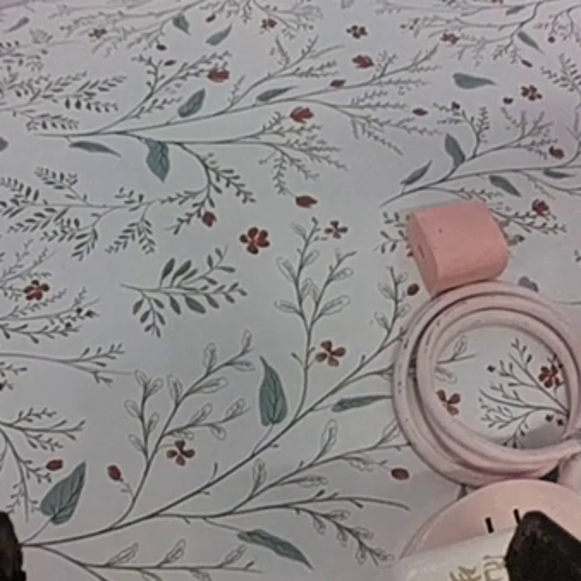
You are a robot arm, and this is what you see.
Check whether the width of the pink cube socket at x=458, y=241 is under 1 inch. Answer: no
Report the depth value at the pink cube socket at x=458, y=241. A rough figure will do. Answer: It's roughly 29 centimeters from the lens.
